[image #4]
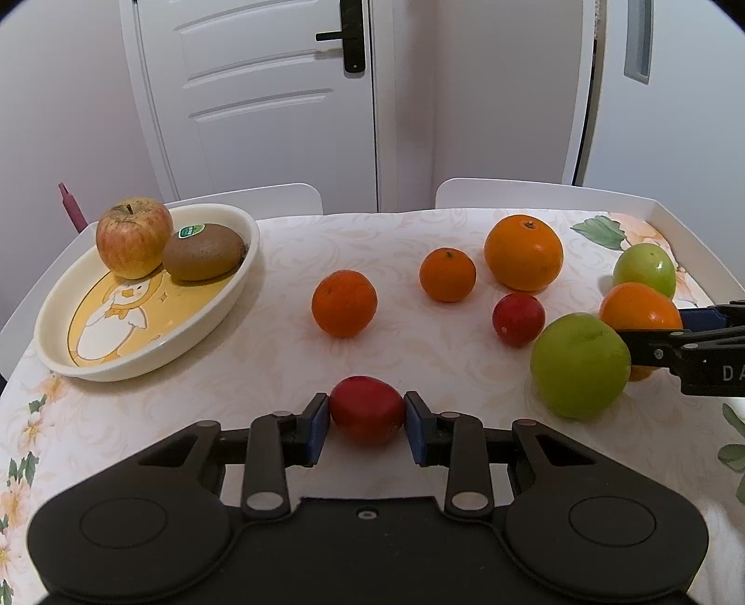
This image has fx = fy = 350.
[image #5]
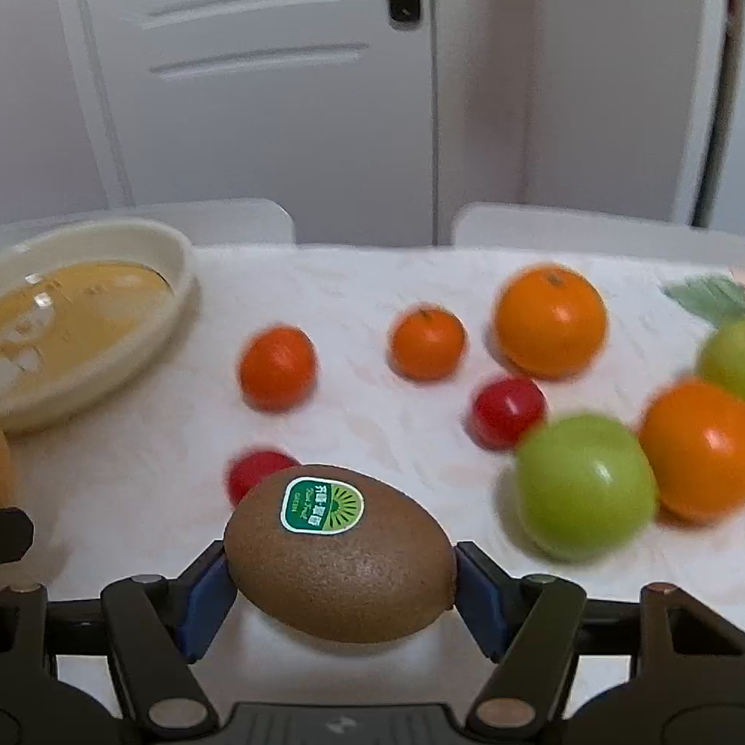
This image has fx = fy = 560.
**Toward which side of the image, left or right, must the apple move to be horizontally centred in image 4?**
right

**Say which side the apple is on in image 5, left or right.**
right

